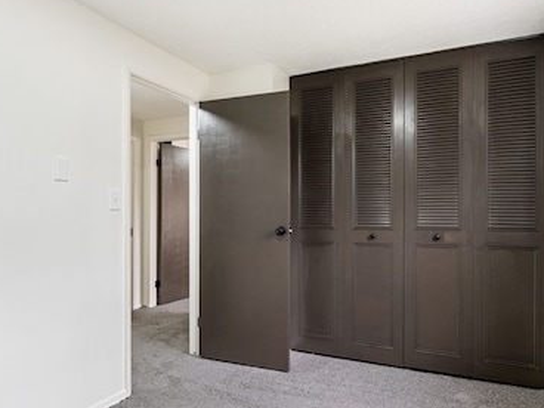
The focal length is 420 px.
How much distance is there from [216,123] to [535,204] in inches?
87.4

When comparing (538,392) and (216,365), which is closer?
(538,392)

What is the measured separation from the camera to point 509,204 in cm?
273

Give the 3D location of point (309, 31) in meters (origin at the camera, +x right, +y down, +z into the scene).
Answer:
(0.23, -1.04, 2.63)

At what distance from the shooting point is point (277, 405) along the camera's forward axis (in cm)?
235

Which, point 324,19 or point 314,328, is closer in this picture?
point 324,19

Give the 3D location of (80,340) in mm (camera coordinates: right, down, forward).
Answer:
(-1026, 736, 2195)

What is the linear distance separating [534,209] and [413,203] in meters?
0.72

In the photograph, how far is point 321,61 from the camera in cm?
312

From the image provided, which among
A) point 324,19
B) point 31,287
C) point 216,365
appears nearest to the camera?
point 31,287

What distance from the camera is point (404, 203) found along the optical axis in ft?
9.87

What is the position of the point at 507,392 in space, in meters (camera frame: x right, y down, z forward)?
(1.44, 1.16, 2.55)

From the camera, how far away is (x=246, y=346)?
3.04 m

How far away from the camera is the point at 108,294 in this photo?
7.82 ft

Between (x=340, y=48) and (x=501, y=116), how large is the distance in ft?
3.70

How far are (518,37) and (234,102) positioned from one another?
6.19 ft

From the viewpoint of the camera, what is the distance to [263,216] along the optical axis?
9.90 feet

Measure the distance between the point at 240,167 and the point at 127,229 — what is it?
969 millimetres

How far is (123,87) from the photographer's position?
252 cm

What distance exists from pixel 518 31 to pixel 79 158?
8.75ft

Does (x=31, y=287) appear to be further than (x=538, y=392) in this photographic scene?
No

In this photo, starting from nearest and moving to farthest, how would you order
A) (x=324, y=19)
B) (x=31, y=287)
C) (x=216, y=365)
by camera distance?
(x=31, y=287), (x=324, y=19), (x=216, y=365)

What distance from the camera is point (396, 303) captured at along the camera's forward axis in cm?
301
